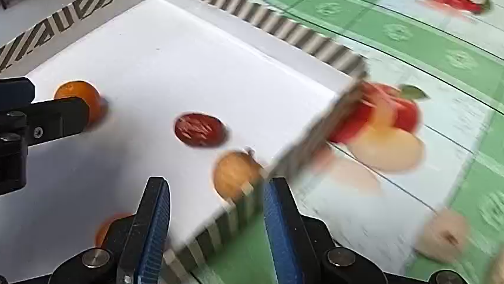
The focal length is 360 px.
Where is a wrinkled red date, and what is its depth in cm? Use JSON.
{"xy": [196, 129], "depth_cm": 20.3}
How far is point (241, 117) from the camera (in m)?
0.22
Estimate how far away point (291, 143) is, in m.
0.16
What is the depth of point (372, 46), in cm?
25.7
